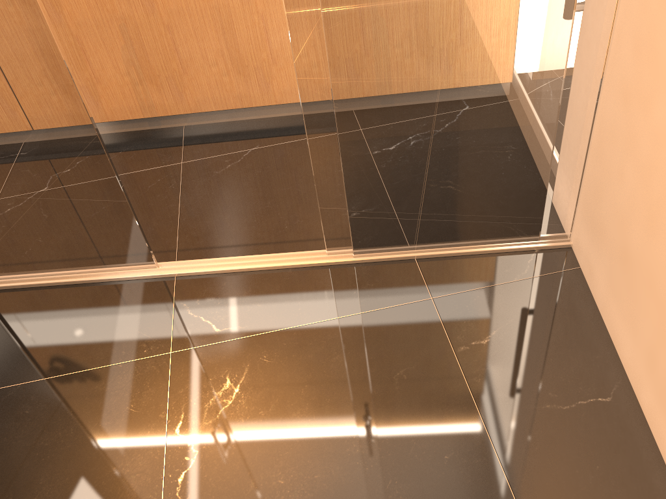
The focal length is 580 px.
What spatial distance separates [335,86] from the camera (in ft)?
6.15

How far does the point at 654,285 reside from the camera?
1608 mm

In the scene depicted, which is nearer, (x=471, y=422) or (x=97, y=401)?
(x=471, y=422)

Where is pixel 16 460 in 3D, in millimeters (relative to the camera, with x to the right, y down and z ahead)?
(-1034, 692, 1884)

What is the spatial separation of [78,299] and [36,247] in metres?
0.28

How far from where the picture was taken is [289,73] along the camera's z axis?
316 cm

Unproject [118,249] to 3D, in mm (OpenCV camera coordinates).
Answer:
(-900, 1, 2422)

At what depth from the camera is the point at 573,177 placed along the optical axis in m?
2.10

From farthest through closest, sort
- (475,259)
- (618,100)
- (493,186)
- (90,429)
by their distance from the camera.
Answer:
(475,259)
(493,186)
(90,429)
(618,100)

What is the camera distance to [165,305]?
2340mm

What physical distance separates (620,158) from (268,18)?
1.93 meters

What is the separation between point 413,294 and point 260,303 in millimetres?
603

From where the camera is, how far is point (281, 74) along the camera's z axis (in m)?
3.17

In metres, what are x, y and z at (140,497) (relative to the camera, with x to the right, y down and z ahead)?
(-0.58, 0.75, 1.74)

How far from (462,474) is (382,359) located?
0.48 metres

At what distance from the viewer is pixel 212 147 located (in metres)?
3.23

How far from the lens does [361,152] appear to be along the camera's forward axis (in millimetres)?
2043

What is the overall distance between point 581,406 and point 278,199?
1615mm

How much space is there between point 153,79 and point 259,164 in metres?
0.80

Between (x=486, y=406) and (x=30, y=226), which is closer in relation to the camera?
(x=486, y=406)

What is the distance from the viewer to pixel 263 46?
3065mm

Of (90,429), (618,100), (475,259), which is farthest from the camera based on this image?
(475,259)

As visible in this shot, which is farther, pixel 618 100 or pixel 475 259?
pixel 475 259
